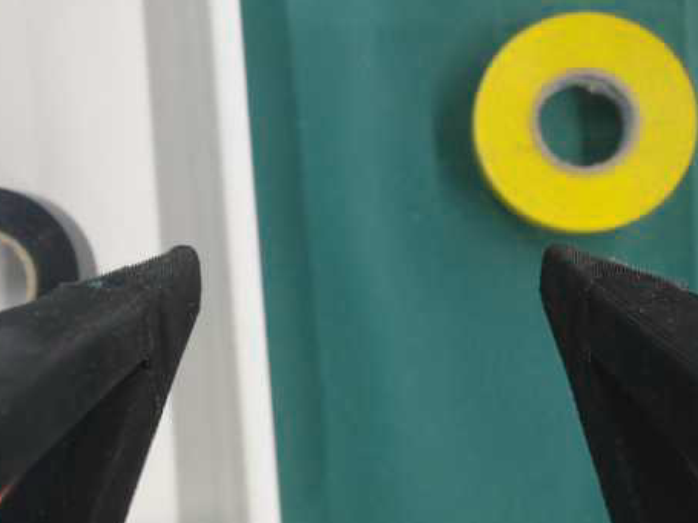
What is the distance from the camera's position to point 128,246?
1.164ft

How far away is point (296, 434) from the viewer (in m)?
0.350

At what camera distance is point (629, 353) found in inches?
4.90

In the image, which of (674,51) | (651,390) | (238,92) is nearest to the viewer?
(651,390)

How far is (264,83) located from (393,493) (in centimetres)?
15.4

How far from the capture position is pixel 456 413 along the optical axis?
34.7 centimetres

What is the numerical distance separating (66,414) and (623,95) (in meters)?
0.262

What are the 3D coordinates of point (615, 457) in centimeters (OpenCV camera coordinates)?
(3.7, 2.7, 13.4)

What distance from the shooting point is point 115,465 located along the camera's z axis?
0.133m

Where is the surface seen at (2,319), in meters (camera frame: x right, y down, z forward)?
(-0.043, 0.007, 0.121)

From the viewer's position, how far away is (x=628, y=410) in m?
0.136

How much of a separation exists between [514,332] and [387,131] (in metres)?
0.085

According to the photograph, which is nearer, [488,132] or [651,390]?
[651,390]

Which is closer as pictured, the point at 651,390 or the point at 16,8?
the point at 651,390

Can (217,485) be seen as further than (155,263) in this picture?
Yes

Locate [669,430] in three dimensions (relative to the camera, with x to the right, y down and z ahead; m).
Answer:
(0.038, 0.020, 0.115)

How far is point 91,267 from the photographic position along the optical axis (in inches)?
13.69

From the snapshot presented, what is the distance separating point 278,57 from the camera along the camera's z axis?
354 millimetres

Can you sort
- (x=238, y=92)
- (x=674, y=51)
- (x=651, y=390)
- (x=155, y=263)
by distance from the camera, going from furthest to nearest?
1. (x=674, y=51)
2. (x=238, y=92)
3. (x=155, y=263)
4. (x=651, y=390)

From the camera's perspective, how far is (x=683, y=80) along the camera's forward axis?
1.073 feet

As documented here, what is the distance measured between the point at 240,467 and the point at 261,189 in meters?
0.099

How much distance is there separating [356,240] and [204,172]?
0.059 m

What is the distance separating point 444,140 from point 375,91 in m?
0.031
